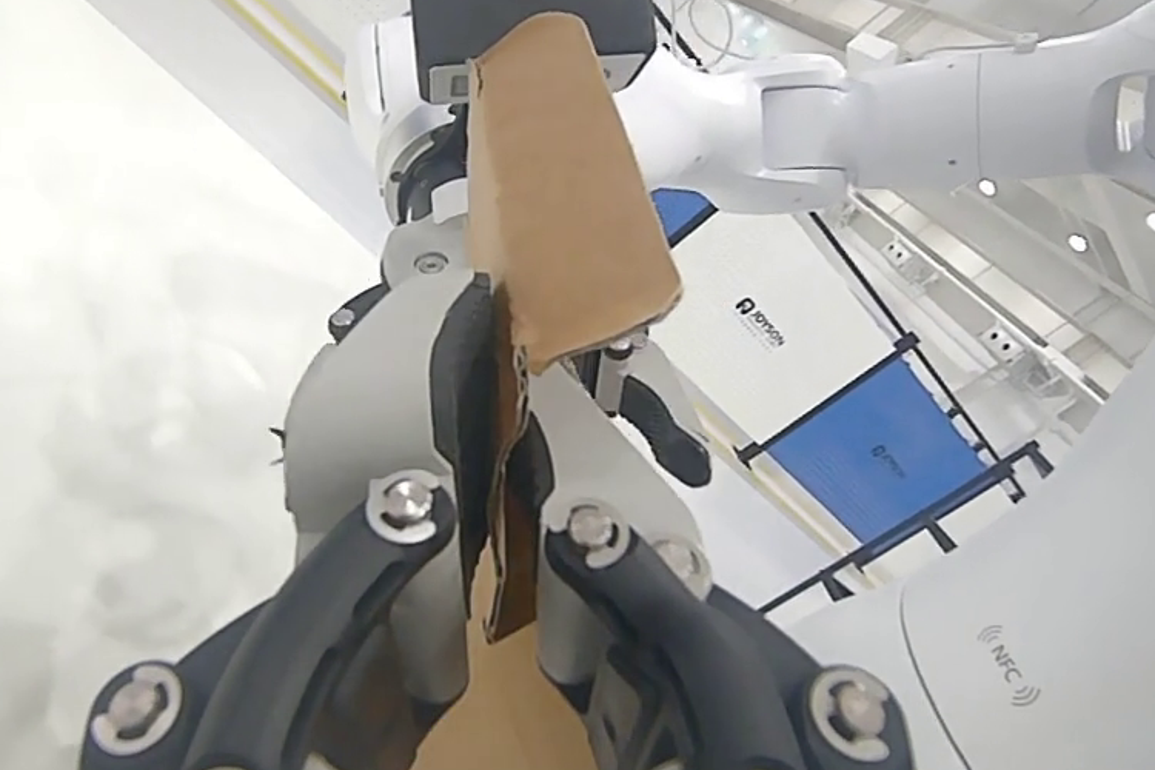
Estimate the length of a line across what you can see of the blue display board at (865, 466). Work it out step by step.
Physical size ~ 76.8 cm
Endpoints: (819, 499), (945, 411)
Size in pixels = sqrt((945 - 819)**2 + (499 - 411)**2) = 154 px
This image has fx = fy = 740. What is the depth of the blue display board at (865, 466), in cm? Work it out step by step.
Depth = focal length * physical size / size in pixels = 740 * 76.8 / 154 = 369.0 cm
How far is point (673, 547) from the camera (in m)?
0.091
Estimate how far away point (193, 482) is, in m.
0.348
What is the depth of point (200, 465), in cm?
35.7
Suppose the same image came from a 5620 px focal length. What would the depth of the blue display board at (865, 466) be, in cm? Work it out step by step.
Depth = focal length * physical size / size in pixels = 5620 * 76.8 / 154 = 2802.7 cm
